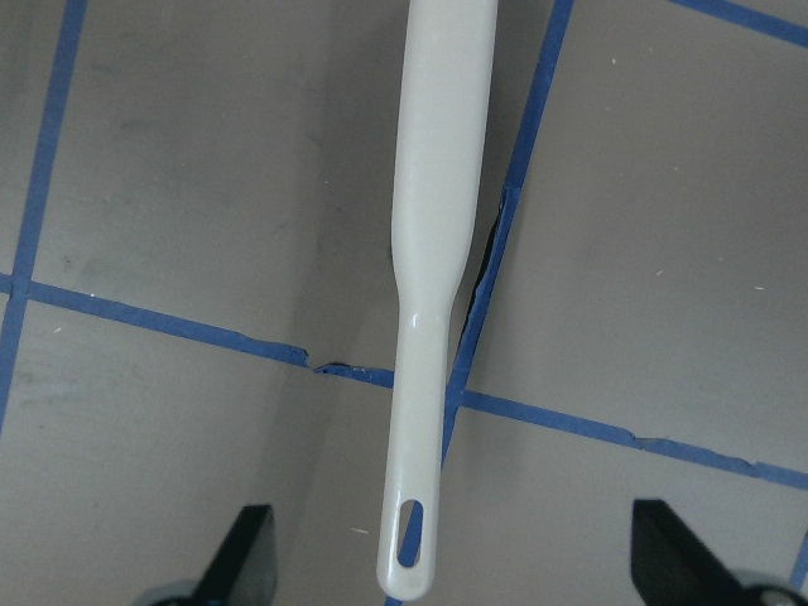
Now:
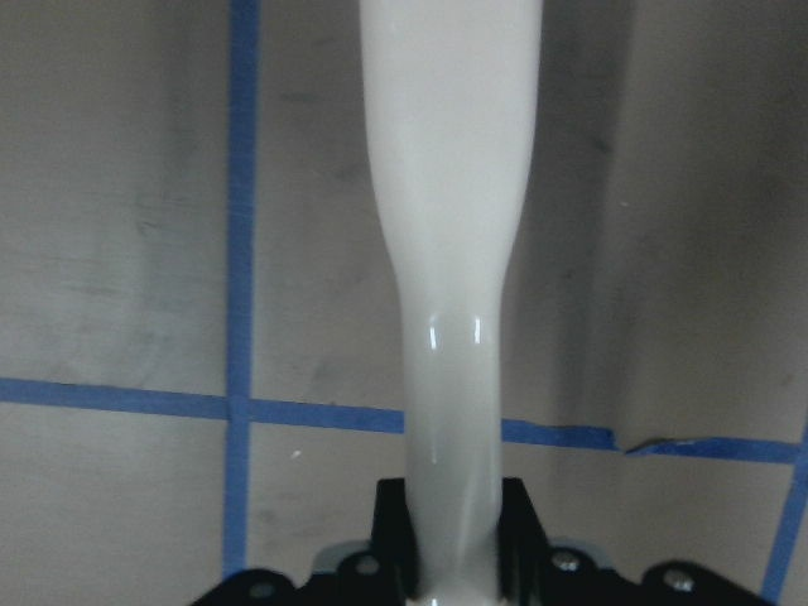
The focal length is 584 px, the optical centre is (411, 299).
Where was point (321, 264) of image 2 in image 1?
[100, 187]
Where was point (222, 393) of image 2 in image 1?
[9, 272]
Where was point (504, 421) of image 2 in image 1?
[221, 329]
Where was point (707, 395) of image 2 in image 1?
[377, 335]
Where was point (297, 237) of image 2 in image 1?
[85, 165]
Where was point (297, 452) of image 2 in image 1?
[58, 329]
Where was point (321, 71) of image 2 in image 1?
[121, 54]
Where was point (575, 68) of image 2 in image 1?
[297, 84]
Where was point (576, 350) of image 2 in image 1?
[282, 284]
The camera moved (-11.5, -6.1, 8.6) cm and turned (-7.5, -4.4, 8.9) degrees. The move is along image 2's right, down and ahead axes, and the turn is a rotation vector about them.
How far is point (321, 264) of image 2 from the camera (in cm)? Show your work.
Match in image 1: (100, 187)
Lens distortion: small
Without the rotation = (100, 187) rotated by (7.5, 4.4, -8.9) degrees = (128, 158)
Disparity in x = 128 - 321 = -193 px
Pixels from centre = 128 - 411 = -283 px
Depth = (focal length × move right - pixels from centre × move ahead) / disparity = (584 × (-11.5) - (-283) × 8.6) / (-193) = (-6716 - (-2433.8)) / (-193) = -4282.2 / (-193) = 22.2 cm
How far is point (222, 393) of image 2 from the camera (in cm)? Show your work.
Match in image 1: (9, 272)
Lens distortion: small
Without the rotation = (9, 272) rotated by (7.5, 4.4, -8.9) degrees = (64, 255)
Disparity in x = 64 - 222 = -158 px
Pixels from centre = 64 - 411 = -347 px
Depth = (focal length × move right - pixels from centre × move ahead) / disparity = (584 × (-11.5) - (-347) × 8.6) / (-158) = (-6716 - (-2984.2)) / (-158) = -3731.8 / (-158) = 23.6 cm
